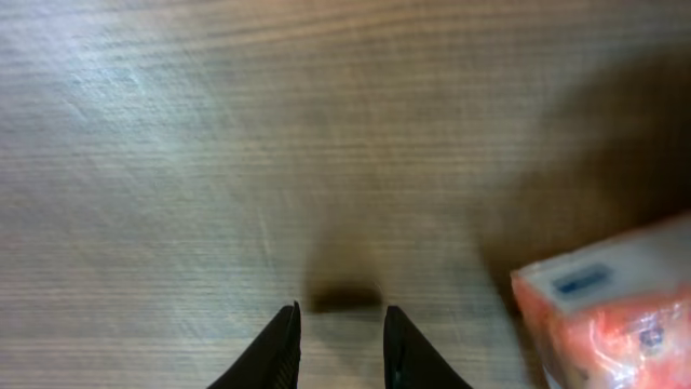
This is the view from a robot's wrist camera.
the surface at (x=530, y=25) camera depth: 8 cm
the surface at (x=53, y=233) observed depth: 10 cm
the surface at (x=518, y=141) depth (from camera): 9 cm
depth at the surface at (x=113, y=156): 10 cm
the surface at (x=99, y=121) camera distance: 9 cm
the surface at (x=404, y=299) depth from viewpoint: 10 cm
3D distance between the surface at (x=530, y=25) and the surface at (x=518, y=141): 3 cm
